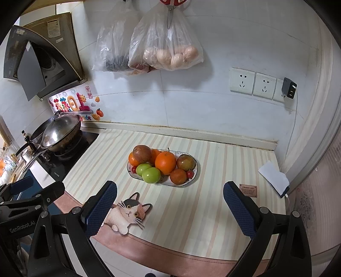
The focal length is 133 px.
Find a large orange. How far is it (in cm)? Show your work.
Pixel: (166, 162)
Edge pixels: (158, 154), (174, 169)
Span in pixels = √((174 − 158)² + (169 − 154)²) = 22 px
Actual span ≈ 7.6 cm
Depth = focal length × actual span ÷ span in pixels = 133 × 7.6 ÷ 22 = 45.9 cm
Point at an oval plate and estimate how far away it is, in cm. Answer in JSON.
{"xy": [192, 179], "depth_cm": 44.1}
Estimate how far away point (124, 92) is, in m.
0.58
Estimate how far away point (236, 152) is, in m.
0.54
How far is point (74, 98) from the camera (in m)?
0.70
